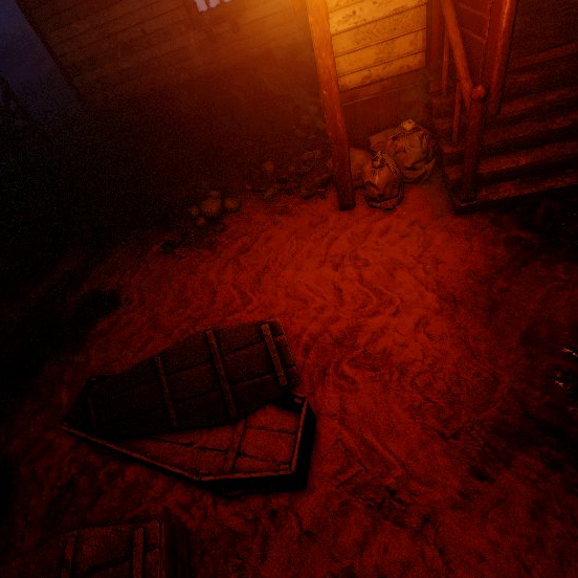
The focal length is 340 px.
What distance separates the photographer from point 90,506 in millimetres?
2429

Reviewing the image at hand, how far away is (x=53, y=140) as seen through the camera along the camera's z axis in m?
12.1

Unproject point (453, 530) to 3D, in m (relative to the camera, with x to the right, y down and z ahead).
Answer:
(0.89, 1.32, 1.87)

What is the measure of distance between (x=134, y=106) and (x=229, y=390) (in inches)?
334

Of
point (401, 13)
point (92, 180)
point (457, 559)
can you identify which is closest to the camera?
point (457, 559)

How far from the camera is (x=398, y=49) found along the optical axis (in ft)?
13.1

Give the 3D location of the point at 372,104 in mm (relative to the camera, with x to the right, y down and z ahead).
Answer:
(1087, -2440, 4516)

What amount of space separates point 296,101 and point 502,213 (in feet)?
18.1

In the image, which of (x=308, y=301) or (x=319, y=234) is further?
(x=319, y=234)

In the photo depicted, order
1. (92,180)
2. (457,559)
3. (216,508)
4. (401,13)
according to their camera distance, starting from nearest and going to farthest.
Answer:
1. (457,559)
2. (216,508)
3. (401,13)
4. (92,180)

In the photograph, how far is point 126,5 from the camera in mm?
6832

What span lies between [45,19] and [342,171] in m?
8.01

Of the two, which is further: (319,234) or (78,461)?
(319,234)

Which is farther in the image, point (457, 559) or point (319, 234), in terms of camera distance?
point (319, 234)

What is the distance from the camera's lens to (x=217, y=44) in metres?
7.28

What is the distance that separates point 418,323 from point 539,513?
54.3 inches

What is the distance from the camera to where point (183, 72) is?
7670 mm

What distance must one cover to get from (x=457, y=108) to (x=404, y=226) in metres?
1.21

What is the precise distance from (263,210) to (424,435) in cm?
346

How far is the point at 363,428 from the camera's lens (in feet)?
7.74

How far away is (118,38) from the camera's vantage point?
23.7ft

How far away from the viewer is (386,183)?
12.3 ft

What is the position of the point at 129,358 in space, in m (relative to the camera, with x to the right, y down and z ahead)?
(-1.66, 0.72, 3.38)
